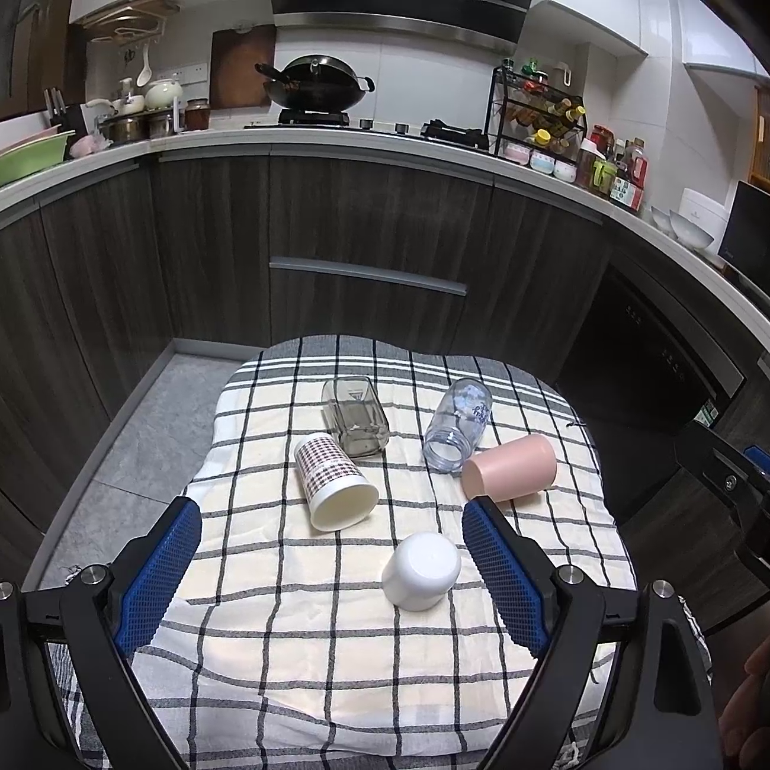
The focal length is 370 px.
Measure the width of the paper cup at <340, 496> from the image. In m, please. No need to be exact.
About 0.06 metres.
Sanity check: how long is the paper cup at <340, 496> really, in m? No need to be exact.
0.11 metres.
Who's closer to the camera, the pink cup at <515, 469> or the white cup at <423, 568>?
The closer one is the white cup.
